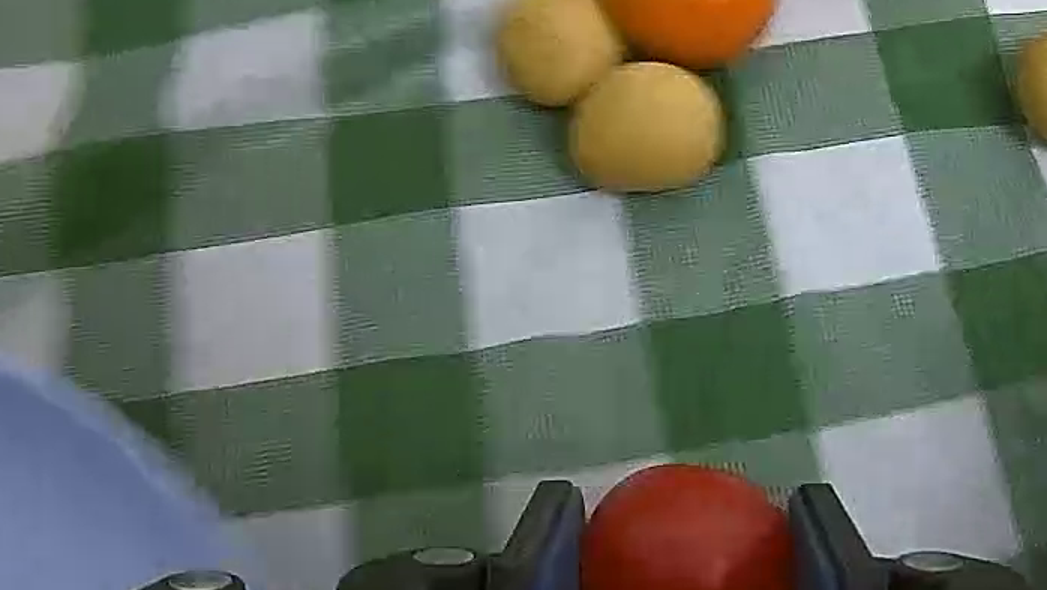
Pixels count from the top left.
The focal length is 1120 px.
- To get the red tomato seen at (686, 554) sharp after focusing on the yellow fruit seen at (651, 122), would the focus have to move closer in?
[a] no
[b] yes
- b
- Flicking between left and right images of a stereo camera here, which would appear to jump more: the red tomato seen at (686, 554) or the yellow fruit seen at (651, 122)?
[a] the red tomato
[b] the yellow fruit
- a
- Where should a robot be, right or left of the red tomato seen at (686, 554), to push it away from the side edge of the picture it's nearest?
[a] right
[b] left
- a
